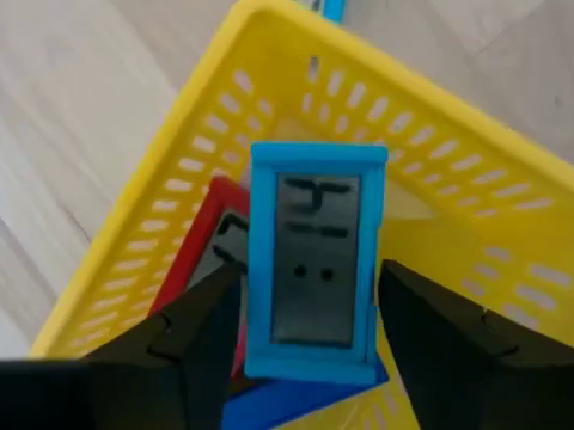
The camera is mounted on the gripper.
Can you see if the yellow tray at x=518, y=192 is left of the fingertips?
No
